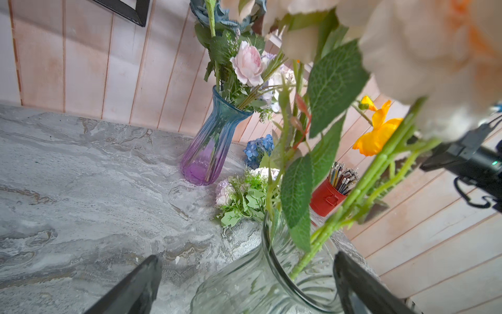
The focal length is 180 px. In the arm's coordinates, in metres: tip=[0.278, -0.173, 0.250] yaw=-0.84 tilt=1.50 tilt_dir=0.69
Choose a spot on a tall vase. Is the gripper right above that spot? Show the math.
Tall vase: at (204, 156)
Going straight down, the gripper lands: below the image
Gap right in the image ≈ -0.034 m
Gap up in the image ≈ 0.304 m
Image right, in the arm's axes = (cos(yaw), sin(yaw)) = (cos(-0.84), sin(-0.84)) = (0.667, -0.745)
Image up, in the arm's axes = (-sin(yaw), cos(yaw)) = (0.745, 0.667)
Move = gap right · image right + gap up · image up = -0.034 · (0.667, -0.745) + 0.304 · (0.745, 0.667) = (0.204, 0.228) m
Target = tip + move = (0.278, -0.173) + (0.204, 0.228) = (0.482, 0.055) m
Distance to move = √(0.204² + 0.228²) = 0.306 m
Lined up (within 0.02 m)? 0.306 ≥ 0.02, so no
